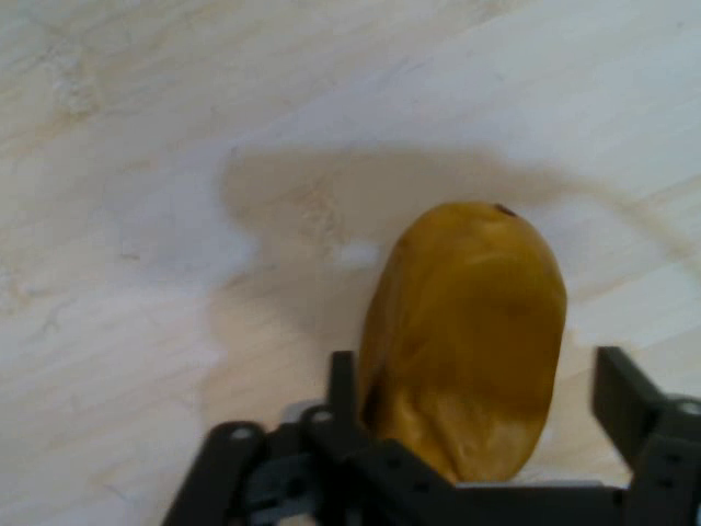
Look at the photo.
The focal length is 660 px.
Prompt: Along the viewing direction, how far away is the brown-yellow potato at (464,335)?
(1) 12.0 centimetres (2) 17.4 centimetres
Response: 2

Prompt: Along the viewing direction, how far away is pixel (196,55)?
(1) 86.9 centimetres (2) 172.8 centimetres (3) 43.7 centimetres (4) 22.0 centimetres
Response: 4

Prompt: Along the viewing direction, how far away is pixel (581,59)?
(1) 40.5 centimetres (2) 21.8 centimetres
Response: 2

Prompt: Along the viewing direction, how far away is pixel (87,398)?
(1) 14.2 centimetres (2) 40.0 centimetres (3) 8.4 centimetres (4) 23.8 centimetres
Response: 4

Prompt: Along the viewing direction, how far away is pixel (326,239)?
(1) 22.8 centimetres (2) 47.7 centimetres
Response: 1

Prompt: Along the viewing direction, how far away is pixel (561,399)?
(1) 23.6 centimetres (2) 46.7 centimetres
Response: 1

